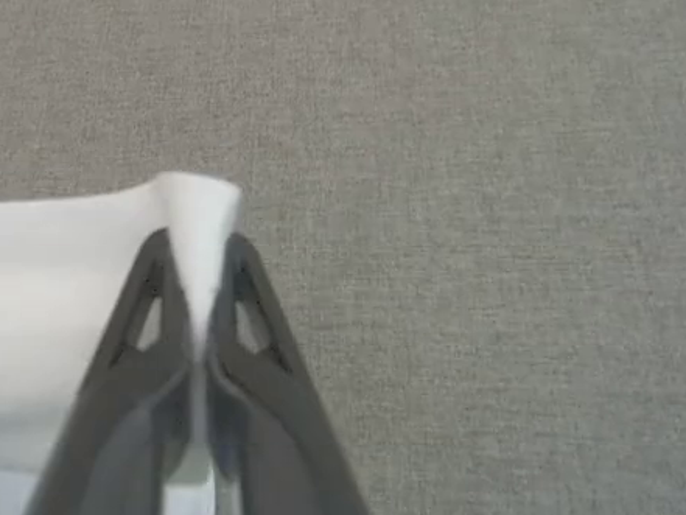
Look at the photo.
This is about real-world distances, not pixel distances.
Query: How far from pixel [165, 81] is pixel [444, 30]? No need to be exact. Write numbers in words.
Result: Ten centimetres.
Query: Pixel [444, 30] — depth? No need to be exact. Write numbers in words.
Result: Twenty-six centimetres.
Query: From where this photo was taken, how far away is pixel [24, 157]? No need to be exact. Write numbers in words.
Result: Twenty-five centimetres.
